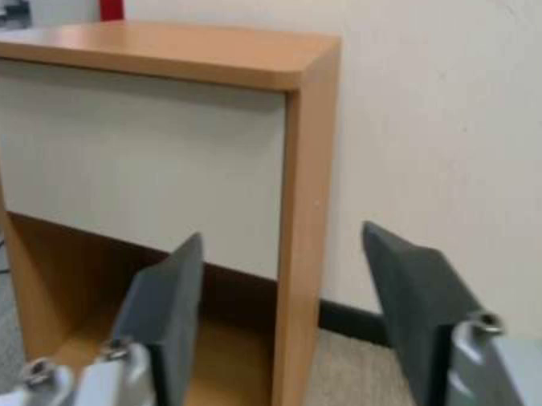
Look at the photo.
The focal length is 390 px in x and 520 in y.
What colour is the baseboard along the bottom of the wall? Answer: The baseboard is black.
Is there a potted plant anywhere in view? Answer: No, there is no potted plant in view.
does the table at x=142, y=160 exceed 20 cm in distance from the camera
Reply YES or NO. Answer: YES.
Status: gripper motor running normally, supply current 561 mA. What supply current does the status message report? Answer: The status message reports a supply current of 561 mA.
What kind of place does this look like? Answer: It looks like an indoor room with a plain wall and a carpeted floor.
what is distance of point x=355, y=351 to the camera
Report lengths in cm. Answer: 79.8 cm.
